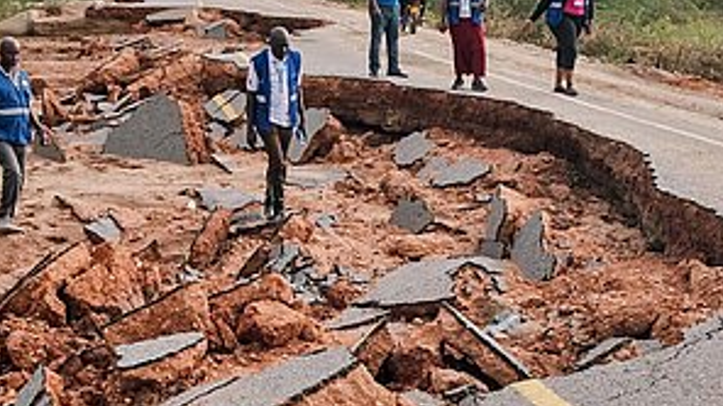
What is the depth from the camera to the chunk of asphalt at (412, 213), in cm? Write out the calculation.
Edge pixels: (390, 216), (434, 216)
True size across the view ≈ 38.1 cm
Size in pixels = 434 − 390 = 44 px
Focal length ≈ 1190 px
Depth = focal length × true size ÷ size in pixels = 1190 × 38.1 ÷ 44 = 1030.4 cm
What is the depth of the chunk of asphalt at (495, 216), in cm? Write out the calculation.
Edge pixels: (500, 192), (488, 240)
True size across the view ≈ 36.9 cm
Size in pixels = √((500 − 488)² + (240 − 192)²) = 49 px
Depth = focal length × true size ÷ size in pixels = 1190 × 36.9 ÷ 49 = 896.1 cm
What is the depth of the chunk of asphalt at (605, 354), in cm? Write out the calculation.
Edge pixels: (573, 369), (626, 336)
True size across the view ≈ 30.3 cm
Size in pixels = √((626 − 573)² + (369 − 336)²) = 62 px
Depth = focal length × true size ÷ size in pixels = 1190 × 30.3 ÷ 62 = 581.6 cm
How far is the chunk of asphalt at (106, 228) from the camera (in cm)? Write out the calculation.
Edge pixels: (83, 228), (122, 229)
True size across the view ≈ 35.4 cm
Size in pixels = √((122 − 83)² + (229 − 228)²) = 39 px
Depth = focal length × true size ÷ size in pixels = 1190 × 35.4 ÷ 39 = 1080.2 cm
